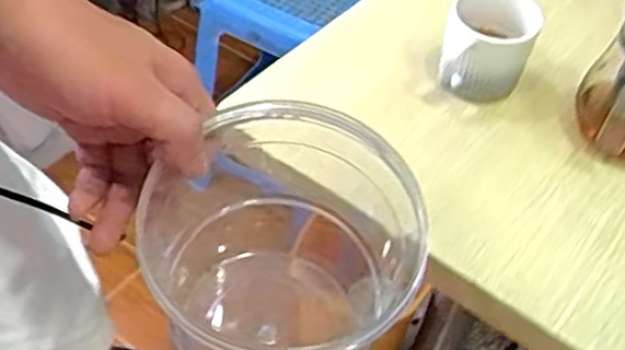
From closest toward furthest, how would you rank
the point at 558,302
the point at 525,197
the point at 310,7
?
1. the point at 558,302
2. the point at 525,197
3. the point at 310,7

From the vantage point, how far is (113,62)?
335 millimetres

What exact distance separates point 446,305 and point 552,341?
53.6 centimetres

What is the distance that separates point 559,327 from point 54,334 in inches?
15.50

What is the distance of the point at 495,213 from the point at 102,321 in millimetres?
347

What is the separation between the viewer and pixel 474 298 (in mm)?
543

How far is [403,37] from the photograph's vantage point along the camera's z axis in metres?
0.751

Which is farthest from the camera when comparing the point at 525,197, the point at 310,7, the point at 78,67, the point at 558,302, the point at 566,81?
the point at 310,7

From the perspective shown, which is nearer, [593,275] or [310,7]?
[593,275]

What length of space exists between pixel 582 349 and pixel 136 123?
34.9cm

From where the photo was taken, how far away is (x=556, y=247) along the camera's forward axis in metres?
0.556

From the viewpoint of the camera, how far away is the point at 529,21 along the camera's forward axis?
0.633 metres

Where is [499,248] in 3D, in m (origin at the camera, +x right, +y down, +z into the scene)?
(0.142, 0.056, 0.551)

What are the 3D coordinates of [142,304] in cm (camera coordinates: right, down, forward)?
(-31.7, 24.2, 133.5)

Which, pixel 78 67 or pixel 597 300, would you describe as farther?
pixel 597 300

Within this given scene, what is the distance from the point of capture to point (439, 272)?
0.553m

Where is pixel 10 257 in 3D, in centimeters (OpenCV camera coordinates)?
(-22.5, 6.1, 52.8)

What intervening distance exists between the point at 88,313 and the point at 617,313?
421 mm

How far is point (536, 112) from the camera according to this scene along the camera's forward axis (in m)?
0.665

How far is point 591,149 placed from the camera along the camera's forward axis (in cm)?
64.1

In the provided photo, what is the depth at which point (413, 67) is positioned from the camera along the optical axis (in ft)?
2.337

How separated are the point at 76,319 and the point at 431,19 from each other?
1.506 feet

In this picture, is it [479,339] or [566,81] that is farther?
[479,339]
